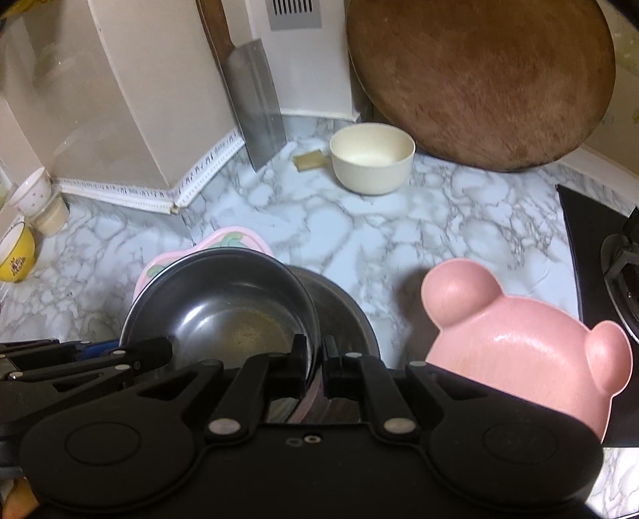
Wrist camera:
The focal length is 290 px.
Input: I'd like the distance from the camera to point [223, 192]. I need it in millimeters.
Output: Approximately 383mm.
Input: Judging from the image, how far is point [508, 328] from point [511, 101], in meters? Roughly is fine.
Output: Approximately 0.29m.
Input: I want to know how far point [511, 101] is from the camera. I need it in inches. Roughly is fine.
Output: Approximately 11in.
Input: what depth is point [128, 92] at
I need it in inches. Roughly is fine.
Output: Approximately 8in.
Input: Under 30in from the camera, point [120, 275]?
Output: Yes.
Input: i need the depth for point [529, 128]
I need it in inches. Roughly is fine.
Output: Approximately 12in.
